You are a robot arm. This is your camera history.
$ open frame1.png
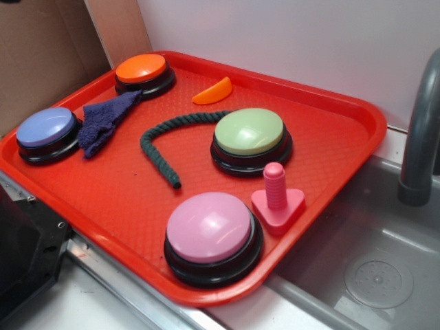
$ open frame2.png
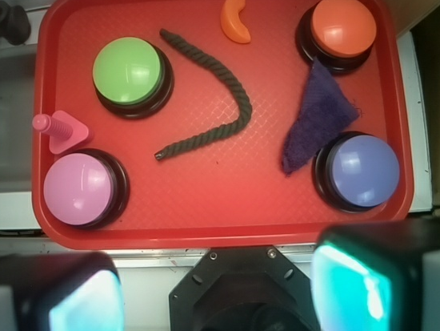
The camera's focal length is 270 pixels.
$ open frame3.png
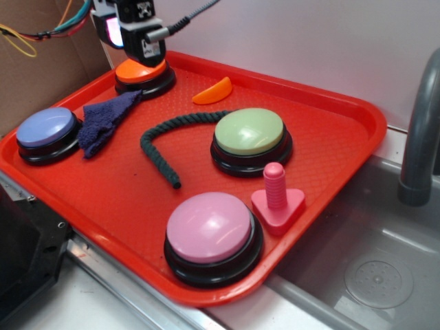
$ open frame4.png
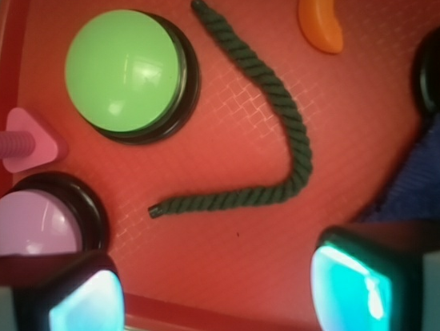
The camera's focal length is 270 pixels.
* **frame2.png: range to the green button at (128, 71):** 25.8 cm
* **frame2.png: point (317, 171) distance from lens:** 27.7 cm
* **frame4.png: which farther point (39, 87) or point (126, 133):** point (39, 87)
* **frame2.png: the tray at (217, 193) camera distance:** 28.5 cm
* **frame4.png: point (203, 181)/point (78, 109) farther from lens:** point (203, 181)
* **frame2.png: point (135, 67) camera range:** 25.9 cm
